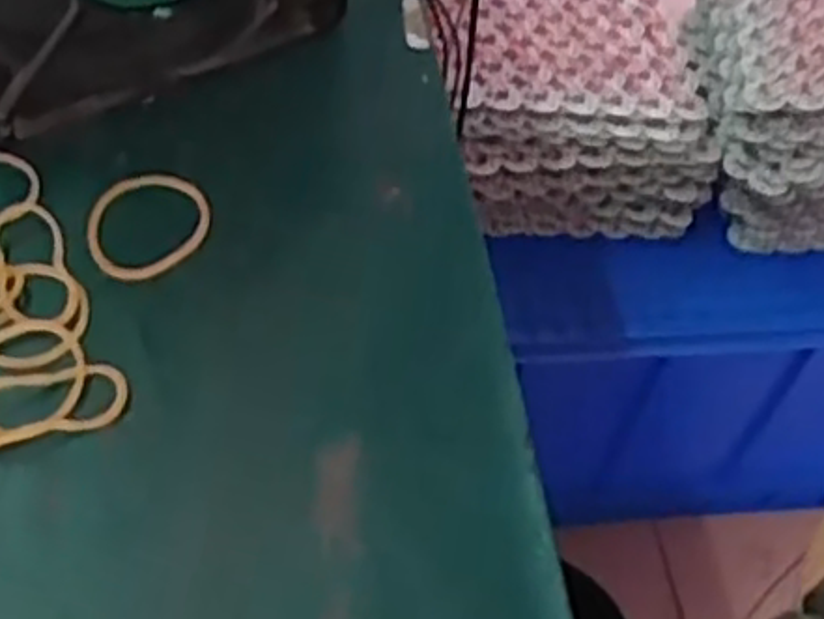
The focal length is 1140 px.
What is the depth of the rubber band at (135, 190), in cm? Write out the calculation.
Opposite edges: (85, 227), (211, 227)
Actual size ~ 3.3 cm
Size in the image = 211 - 85 = 126 px
Distance from the camera = focal length * actual size / size in the image = 1140 * 3.3 / 126 = 29.9 cm
